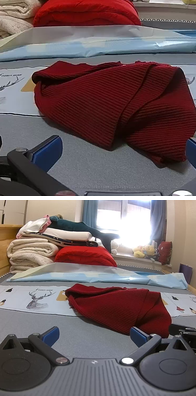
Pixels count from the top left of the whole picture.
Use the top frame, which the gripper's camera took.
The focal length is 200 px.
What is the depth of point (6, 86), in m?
0.64
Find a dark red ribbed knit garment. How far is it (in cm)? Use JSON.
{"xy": [116, 105], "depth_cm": 39.3}
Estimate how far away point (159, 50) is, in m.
0.84
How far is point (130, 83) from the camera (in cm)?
41.2
